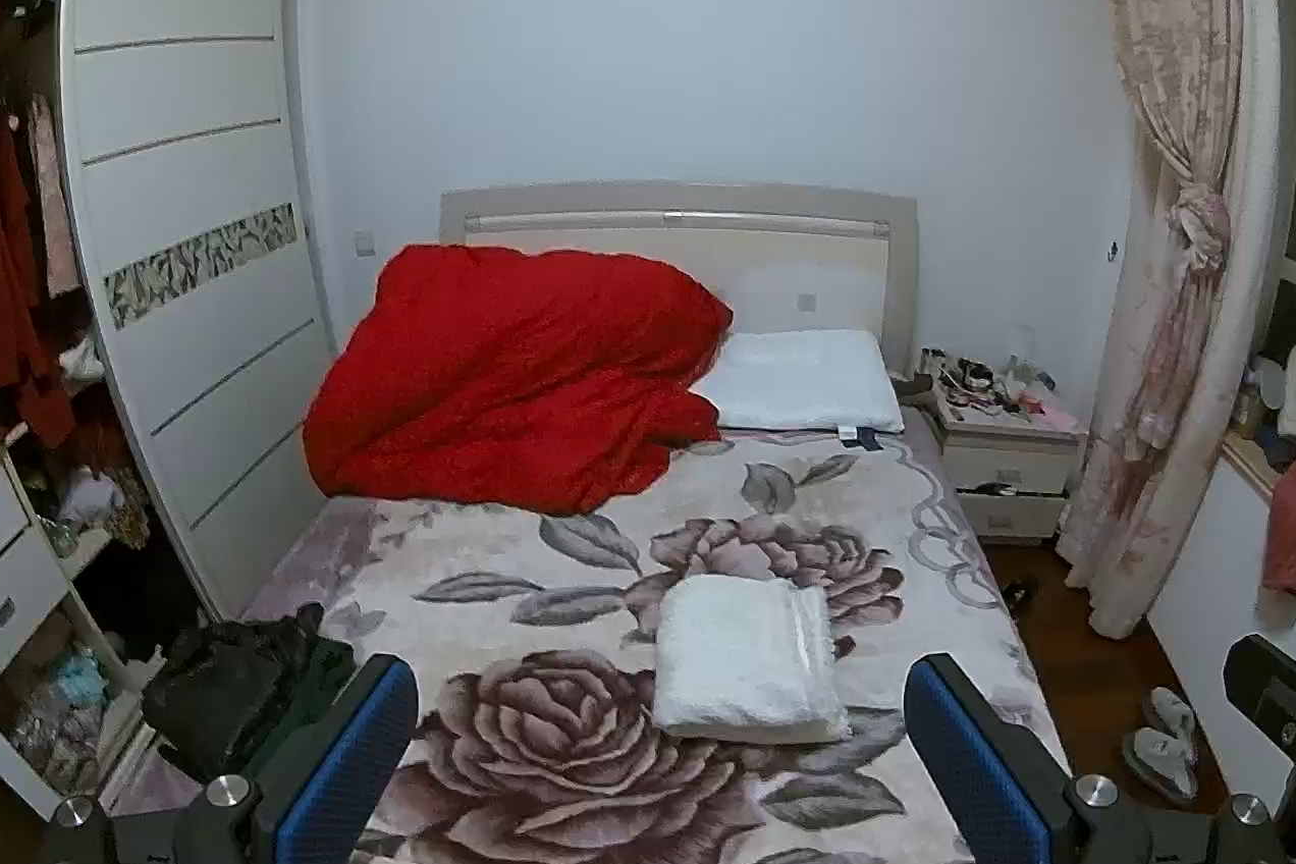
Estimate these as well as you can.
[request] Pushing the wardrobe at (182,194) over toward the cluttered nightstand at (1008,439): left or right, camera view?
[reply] Right
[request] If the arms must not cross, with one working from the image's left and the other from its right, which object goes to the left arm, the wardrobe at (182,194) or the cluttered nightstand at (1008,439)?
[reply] The wardrobe
